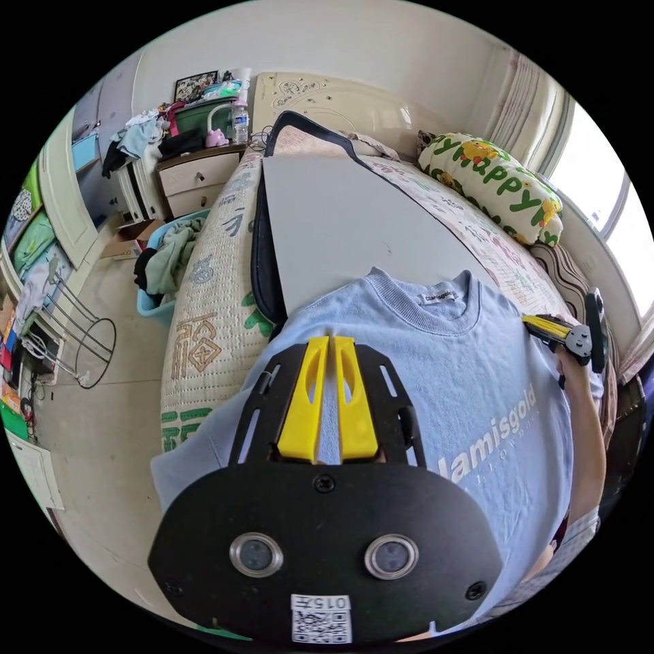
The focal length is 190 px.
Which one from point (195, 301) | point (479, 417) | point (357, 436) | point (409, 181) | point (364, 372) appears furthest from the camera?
point (409, 181)

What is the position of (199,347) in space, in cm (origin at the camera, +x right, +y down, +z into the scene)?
(-14.7, 1.5, 18.9)

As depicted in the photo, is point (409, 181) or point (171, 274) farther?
point (409, 181)

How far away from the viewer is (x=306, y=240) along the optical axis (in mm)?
277

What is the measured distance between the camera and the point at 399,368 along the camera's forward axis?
18.2 centimetres

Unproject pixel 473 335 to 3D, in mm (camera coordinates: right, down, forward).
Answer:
(200, 3, 222)

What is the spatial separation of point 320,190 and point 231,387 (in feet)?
1.598

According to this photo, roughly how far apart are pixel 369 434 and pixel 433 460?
0.447 feet

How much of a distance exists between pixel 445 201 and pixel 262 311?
92.5 centimetres

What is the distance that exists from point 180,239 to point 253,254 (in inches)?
16.67

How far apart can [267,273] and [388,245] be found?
21.0 centimetres

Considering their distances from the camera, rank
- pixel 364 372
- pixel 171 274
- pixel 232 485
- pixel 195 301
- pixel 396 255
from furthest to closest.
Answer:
pixel 171 274 > pixel 396 255 > pixel 195 301 > pixel 364 372 > pixel 232 485

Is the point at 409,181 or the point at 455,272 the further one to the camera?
the point at 409,181

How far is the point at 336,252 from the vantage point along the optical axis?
0.269 meters

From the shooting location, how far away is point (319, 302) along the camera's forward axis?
196mm

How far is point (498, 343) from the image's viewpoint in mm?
224

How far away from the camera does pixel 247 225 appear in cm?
31.2

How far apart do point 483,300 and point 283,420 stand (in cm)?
35.1

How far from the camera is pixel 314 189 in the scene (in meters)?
0.405

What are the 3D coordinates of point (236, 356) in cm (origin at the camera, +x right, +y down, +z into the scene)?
(-9.8, 2.4, 18.6)

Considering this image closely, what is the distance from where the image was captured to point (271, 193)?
371mm

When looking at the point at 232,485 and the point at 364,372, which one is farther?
the point at 364,372

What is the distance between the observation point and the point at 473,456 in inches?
5.60
